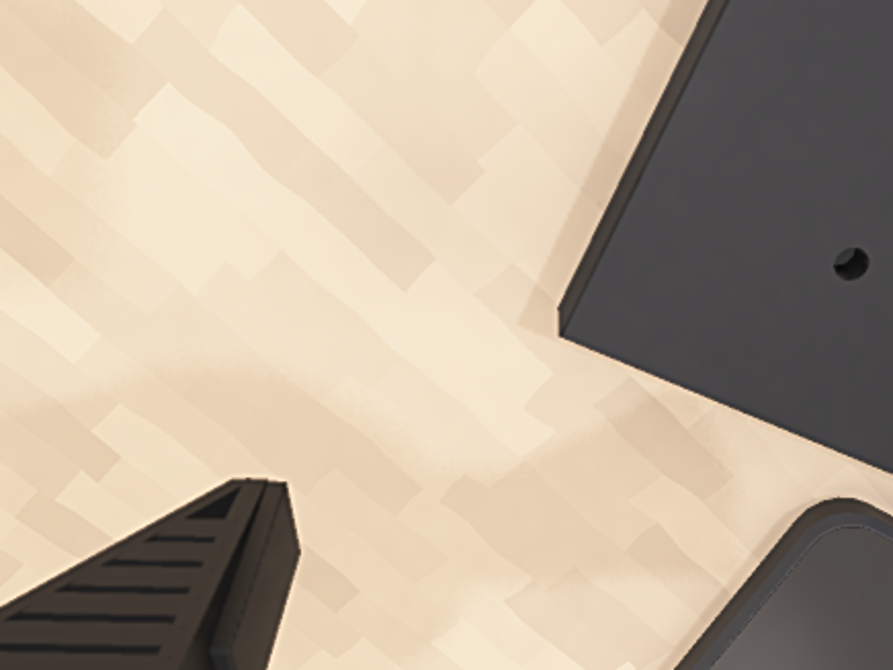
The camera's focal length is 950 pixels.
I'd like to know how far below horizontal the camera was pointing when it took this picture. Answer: 66°
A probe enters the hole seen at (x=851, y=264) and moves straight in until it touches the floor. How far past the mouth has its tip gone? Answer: 7 millimeters
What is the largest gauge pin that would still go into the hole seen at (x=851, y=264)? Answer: 6 millimeters
